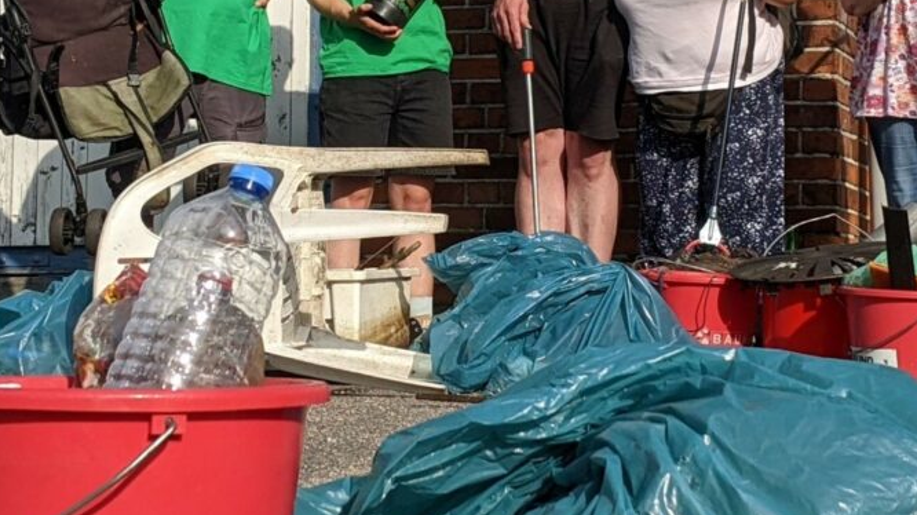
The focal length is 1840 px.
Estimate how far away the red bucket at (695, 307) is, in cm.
513.7
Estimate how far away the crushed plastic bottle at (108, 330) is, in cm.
250.0
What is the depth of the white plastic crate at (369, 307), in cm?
563.7
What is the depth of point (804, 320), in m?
5.027
